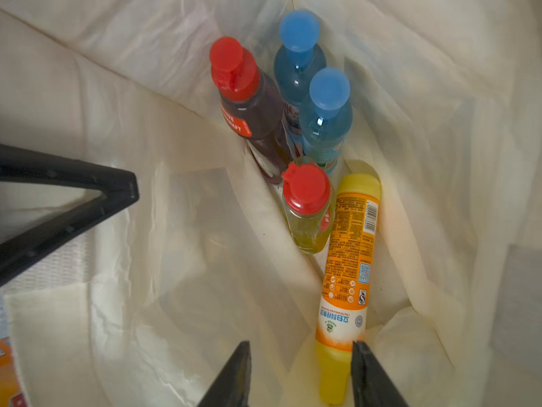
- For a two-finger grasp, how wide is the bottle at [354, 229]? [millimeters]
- ~55 millimeters
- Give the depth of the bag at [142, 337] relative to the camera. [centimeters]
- ~18 centimeters
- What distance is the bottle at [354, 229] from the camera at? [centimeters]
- ~29 centimeters
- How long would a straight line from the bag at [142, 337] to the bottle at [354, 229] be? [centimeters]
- ~22 centimeters
